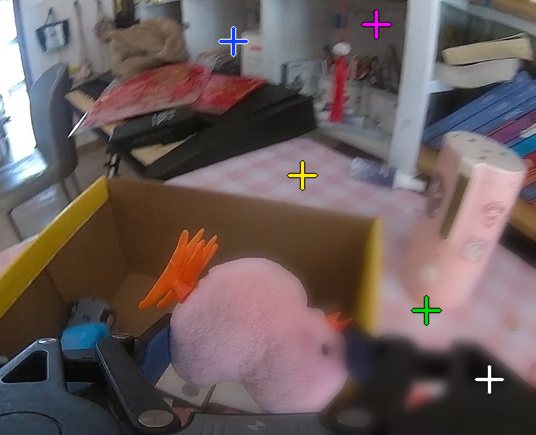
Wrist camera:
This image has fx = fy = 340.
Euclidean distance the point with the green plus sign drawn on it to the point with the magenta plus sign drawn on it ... 0.70 metres.
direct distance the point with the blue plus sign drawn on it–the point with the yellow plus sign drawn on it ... 0.77 metres.
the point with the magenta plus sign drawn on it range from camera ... 0.70 metres.
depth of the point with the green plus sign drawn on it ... 0.30 metres.
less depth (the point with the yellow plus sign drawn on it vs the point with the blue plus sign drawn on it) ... The point with the yellow plus sign drawn on it.
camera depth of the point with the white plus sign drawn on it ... 0.07 metres.
